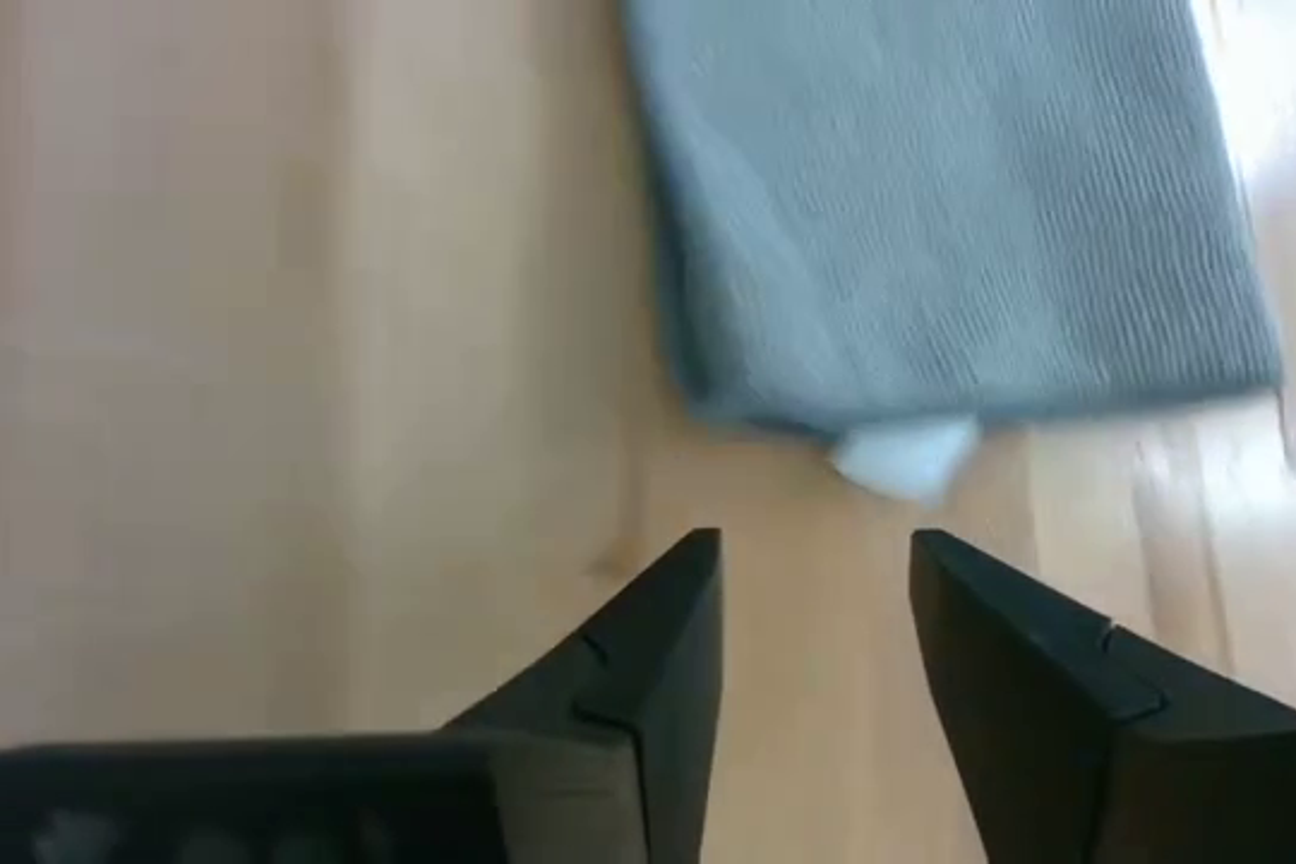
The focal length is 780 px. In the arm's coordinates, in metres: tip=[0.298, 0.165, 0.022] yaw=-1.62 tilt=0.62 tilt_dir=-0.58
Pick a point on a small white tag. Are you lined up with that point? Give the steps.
Small white tag: pixel (906, 452)
Going straight down, the gripper lands at: (750, 564)
Error right in the picture ≈ 0.032 m
Error up in the picture ≈ 0.023 m
Picture right, in the arm's axes = (cos(yaw), sin(yaw)) = (cos(-1.62), sin(-1.62)) = (-0.049, -0.999)
Picture up, in the arm's axes = (-sin(yaw), cos(yaw)) = (0.999, -0.049)
Move = error right × picture right + error up × picture up = 0.032 × (-0.049, -0.999) + 0.023 × (0.999, -0.049) = (0.021, -0.033) m
Goal = tip + move = (0.298, 0.165) + (0.021, -0.033) = (0.319, 0.132) m
Distance to move = √(0.021² + (-0.033)²) = 0.039 m
Lined up (within 0.02 m)? 0.039 ≥ 0.02, so no
